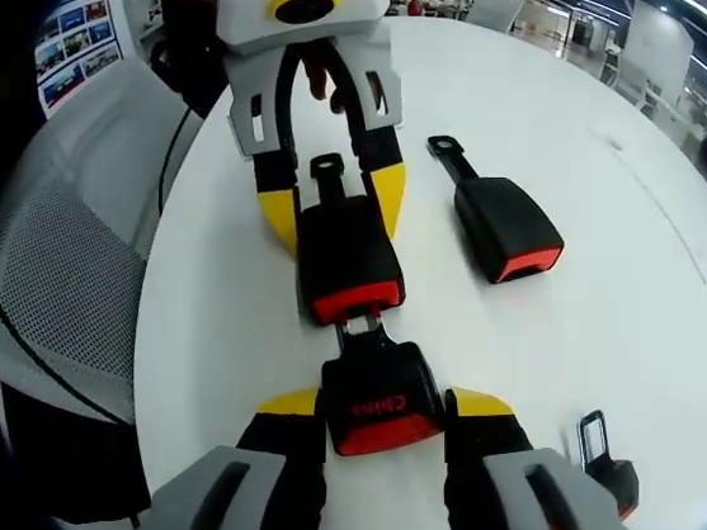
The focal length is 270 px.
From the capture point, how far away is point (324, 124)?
10.79 inches

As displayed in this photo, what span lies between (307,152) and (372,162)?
0.12 m

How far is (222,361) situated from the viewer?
0.14 metres

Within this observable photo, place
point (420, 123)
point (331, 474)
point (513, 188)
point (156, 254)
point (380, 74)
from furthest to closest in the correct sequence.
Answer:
point (420, 123), point (156, 254), point (513, 188), point (380, 74), point (331, 474)

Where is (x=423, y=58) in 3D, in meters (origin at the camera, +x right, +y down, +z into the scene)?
(0.135, -0.437, 0.429)

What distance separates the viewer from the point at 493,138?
236 mm

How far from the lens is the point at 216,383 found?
0.13 meters

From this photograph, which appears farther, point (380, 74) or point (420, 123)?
point (420, 123)

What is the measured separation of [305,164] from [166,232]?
14.9cm

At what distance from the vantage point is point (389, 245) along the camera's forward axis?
0.14 m

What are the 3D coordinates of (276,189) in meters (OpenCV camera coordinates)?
(-0.045, -0.043, 0.147)

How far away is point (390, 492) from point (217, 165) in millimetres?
324

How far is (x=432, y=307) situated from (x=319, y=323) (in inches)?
2.54

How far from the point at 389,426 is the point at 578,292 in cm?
15.4

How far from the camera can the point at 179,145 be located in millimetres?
325

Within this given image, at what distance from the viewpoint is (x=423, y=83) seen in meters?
0.34

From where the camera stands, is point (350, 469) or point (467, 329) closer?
point (350, 469)

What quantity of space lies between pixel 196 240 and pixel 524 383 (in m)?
0.26

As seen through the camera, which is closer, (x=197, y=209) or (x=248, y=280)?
(x=248, y=280)

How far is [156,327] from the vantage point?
15.8cm

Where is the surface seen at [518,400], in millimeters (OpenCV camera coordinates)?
(87, 72, 110)

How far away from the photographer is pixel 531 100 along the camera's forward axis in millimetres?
306

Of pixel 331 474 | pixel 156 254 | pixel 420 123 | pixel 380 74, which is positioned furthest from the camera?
pixel 420 123
